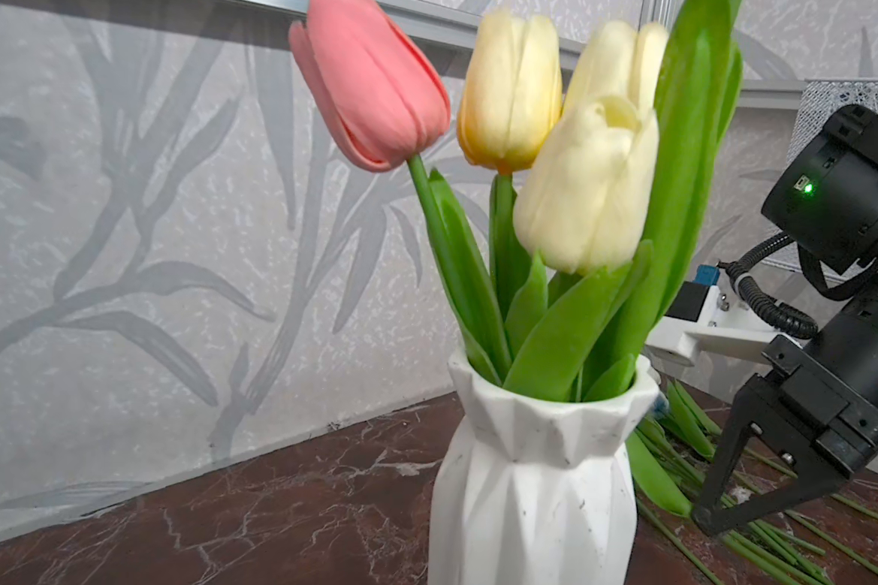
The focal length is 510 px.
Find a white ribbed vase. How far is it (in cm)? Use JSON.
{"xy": [532, 507], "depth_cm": 15.7}
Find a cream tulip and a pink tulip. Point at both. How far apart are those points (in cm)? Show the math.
Cream tulip: pixel (582, 203), depth ≈ 12.6 cm
Pink tulip: pixel (377, 88), depth ≈ 13.4 cm
Gap in the image plane ≈ 6.2 cm
Depth gap = 13.4 − 12.6 = 0.8 cm
Total distance = √(gap in the image plane² + depth gap²) = √(6.2² + 0.8²) = 6.3 cm
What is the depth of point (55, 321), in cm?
40.3
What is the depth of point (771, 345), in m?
0.26
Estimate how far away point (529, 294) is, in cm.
13.9
